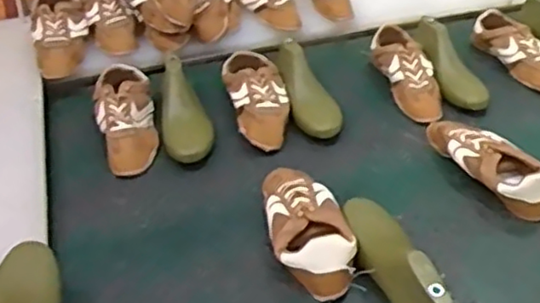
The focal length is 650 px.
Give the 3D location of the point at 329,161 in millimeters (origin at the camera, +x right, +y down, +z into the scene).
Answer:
(100, 15, 1094)

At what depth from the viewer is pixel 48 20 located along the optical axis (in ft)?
4.001

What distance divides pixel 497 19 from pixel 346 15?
0.313 metres

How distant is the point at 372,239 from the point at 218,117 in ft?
1.251

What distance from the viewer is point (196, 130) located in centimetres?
110.8

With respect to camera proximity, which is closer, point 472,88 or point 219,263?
point 219,263

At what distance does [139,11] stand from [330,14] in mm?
392

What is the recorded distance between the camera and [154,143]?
3.565 feet

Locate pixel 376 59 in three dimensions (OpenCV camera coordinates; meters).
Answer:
(0.209, -0.180, 1.256)

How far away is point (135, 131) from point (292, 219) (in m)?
0.331

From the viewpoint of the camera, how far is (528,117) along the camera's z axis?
3.832ft

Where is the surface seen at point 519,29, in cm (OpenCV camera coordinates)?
(50.4, -24.6, 128.0)

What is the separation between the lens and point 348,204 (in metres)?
0.944

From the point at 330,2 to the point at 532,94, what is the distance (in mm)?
451

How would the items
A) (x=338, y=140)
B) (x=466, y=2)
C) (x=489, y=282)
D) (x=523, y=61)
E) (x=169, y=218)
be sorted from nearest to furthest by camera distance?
1. (x=489, y=282)
2. (x=169, y=218)
3. (x=338, y=140)
4. (x=523, y=61)
5. (x=466, y=2)

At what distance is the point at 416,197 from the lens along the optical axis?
100.6cm

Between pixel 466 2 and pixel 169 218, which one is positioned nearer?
pixel 169 218

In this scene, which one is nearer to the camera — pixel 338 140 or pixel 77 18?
pixel 338 140

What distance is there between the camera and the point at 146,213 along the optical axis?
39.46 inches

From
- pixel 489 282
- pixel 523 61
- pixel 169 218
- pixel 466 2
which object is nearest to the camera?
pixel 489 282

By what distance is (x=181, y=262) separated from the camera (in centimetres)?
92.6

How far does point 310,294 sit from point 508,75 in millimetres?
691

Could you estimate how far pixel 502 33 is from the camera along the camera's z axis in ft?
4.194
